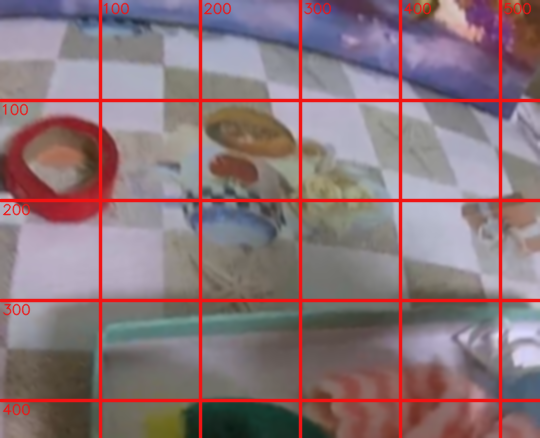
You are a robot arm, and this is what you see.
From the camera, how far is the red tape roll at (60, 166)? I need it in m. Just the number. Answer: 0.220
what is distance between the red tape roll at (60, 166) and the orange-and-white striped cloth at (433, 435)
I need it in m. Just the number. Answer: 0.213
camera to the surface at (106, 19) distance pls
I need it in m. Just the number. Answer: 0.301
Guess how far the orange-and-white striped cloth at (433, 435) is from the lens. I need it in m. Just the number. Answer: 0.175
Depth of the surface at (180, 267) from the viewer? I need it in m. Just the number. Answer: 0.210
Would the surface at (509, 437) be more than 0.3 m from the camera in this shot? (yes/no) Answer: no
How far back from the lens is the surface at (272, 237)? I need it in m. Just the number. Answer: 0.237
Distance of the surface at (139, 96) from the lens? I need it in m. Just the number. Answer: 0.264
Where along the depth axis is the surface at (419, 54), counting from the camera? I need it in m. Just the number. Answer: 0.364
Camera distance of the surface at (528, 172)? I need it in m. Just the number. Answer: 0.379
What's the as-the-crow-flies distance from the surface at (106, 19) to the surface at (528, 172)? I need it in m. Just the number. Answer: 0.357
